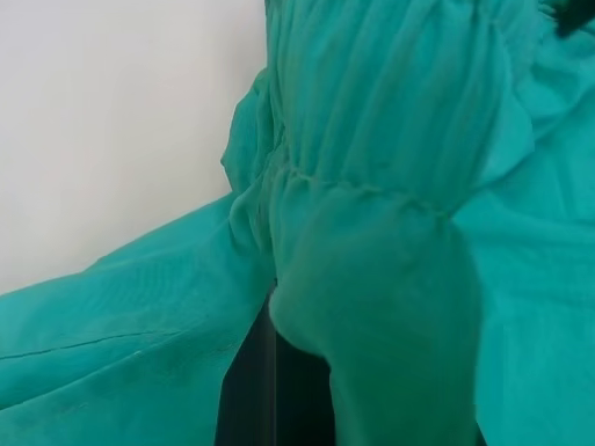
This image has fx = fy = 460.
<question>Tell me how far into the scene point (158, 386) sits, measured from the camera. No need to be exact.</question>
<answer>Point (158, 386) sits about 10 centimetres away.</answer>
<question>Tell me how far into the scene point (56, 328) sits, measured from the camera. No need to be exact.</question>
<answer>Point (56, 328) sits about 12 centimetres away.</answer>
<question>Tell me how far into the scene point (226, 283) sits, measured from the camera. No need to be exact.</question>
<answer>Point (226, 283) sits about 11 centimetres away.</answer>
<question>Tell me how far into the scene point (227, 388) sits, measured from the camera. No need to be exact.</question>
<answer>Point (227, 388) sits about 7 centimetres away.</answer>
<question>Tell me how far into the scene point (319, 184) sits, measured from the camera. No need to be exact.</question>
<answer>Point (319, 184) sits about 7 centimetres away.</answer>
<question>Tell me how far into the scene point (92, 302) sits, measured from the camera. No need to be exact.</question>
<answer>Point (92, 302) sits about 12 centimetres away.</answer>
